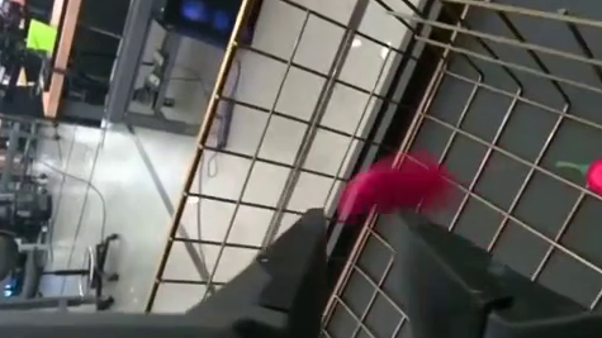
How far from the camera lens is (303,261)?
7.4 centimetres

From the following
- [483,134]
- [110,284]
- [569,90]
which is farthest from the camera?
[110,284]

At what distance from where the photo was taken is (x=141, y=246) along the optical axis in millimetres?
3368

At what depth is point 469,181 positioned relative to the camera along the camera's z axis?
0.226 metres

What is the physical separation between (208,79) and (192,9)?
2.241 feet

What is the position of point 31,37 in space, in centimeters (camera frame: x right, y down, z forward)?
(-148.6, -72.8, 230.1)

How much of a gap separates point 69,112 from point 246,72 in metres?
1.143

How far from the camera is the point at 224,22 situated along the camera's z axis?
2.242 m

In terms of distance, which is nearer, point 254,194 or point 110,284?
point 254,194

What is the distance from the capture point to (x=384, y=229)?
271mm

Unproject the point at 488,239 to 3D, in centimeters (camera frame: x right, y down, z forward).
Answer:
(10.0, 3.8, 21.3)

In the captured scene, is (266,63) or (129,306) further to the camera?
(129,306)

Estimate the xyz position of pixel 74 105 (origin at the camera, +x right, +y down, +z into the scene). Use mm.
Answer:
(-1385, -389, 2558)

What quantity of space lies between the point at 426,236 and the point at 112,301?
424.1 cm

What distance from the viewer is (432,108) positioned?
0.827ft

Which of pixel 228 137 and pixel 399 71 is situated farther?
pixel 228 137

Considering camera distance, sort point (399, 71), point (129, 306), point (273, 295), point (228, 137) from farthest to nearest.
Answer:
point (129, 306) > point (228, 137) > point (399, 71) > point (273, 295)

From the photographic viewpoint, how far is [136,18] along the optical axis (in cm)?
232.5

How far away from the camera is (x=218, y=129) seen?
2.550 meters

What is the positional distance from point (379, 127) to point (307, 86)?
161.5 cm

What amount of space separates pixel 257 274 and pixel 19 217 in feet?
15.933

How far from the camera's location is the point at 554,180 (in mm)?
190

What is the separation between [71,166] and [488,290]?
16.709 ft
